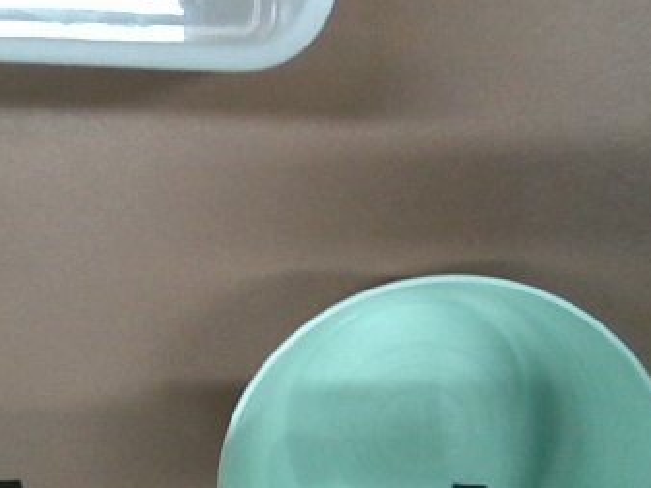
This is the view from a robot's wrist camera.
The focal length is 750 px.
### Determine the distance from the bowl at (433, 417) to point (518, 213). No need to be exact.
It comes to 7 cm.

### How far back from the lens is the bowl at (433, 417)? No need to be exact.
The depth is 24 cm.

### In this photo, does point (237, 355) lie less than 50 cm from the point the shot was taken from? (Y/N)
Y

### If I drew a straight line from point (508, 165) to point (237, 355), how long would it be? No need to be exact.
Somewhere around 10 cm.

### I want to know how far point (518, 213) is from the camera. No need to be exact.
About 23 cm.

### Taking 30 cm as the threshold, is point (504, 208) beyond it from the camera? (Y/N)
N

### Tell me the distance from the camera to point (111, 359). No need to be exact.
I'd estimate 23 cm.

